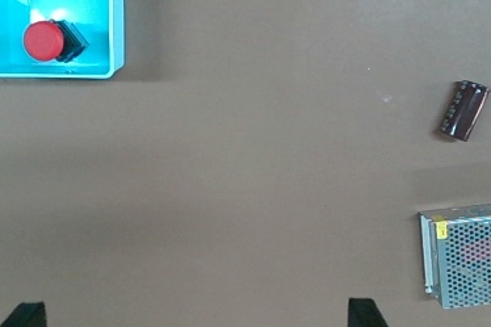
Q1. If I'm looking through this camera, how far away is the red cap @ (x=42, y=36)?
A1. 18.7 inches

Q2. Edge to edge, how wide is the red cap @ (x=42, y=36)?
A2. 1.5 inches

